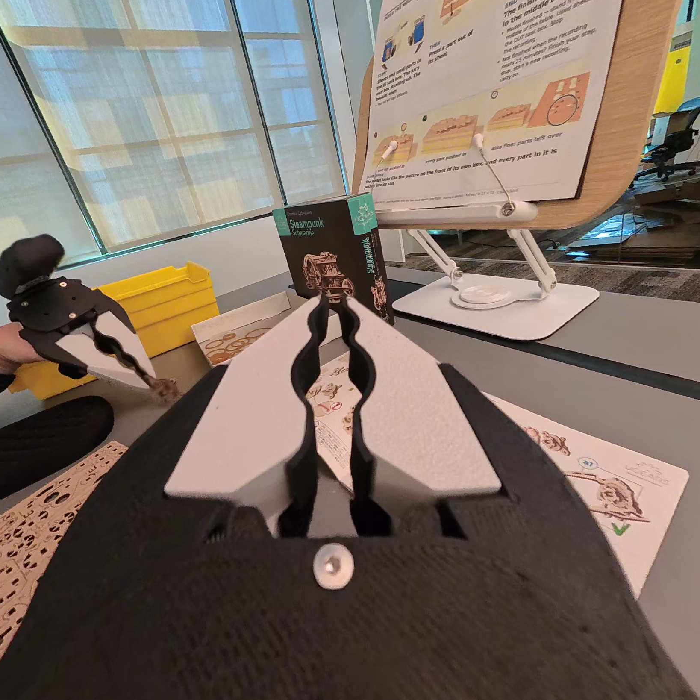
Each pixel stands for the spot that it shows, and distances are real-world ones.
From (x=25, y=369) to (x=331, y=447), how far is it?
45.0 cm

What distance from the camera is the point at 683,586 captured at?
167 mm

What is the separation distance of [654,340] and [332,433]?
12.14 inches

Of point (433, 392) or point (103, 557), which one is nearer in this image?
point (103, 557)

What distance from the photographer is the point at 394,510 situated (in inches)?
3.04

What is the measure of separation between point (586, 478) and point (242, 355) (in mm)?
225

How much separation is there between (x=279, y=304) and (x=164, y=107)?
9.206ft

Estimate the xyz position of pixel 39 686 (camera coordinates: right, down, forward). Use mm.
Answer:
(-36, 39, 42)

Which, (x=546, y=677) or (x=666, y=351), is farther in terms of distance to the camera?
(x=666, y=351)

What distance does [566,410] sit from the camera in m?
0.272

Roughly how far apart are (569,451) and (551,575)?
217 mm

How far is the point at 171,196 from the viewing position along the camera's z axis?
8.443ft

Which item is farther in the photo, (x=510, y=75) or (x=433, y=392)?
(x=510, y=75)

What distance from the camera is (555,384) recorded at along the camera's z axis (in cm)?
30.1

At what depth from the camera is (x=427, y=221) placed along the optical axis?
0.377 m

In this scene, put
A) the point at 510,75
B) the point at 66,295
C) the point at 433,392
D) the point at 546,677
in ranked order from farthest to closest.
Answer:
the point at 66,295 → the point at 510,75 → the point at 433,392 → the point at 546,677

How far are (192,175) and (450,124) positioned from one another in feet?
9.519

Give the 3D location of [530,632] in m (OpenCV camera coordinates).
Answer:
(0.023, 0.036, 0.048)

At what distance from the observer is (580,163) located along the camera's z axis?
0.265m

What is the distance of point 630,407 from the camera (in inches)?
10.36

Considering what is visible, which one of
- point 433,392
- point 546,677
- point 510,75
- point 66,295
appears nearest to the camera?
point 546,677

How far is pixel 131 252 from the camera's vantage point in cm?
244.4

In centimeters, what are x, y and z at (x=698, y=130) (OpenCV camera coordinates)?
(445.6, -284.1, 437.2)
